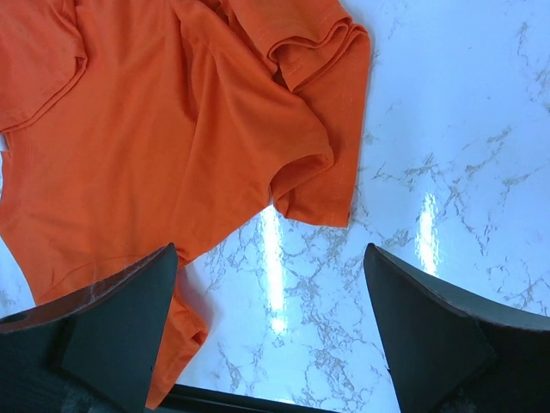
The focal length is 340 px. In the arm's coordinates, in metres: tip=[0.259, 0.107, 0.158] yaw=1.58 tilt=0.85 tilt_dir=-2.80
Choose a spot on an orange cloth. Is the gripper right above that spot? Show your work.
Orange cloth: pixel (157, 120)
Where the gripper would land: (327, 221)
Error right in the image ≈ -0.169 m
Error up in the image ≈ 0.094 m
Image right, in the arm's axes = (cos(yaw), sin(yaw)) = (cos(1.58), sin(1.58)) = (-0.009, 1.000)
Image up, in the arm's axes = (-sin(yaw), cos(yaw)) = (-1.000, -0.009)
Move = error right · image right + error up · image up = -0.169 · (-0.009, 1.000) + 0.094 · (-1.000, -0.009) = (-0.092, -0.170) m
Target = tip + move = (0.259, 0.107) + (-0.092, -0.170) = (0.167, -0.063) m
Distance to move = √((-0.092)² + (-0.170)²) = 0.193 m
Lined up (within 0.02 m)? 0.193 ≥ 0.02, so no
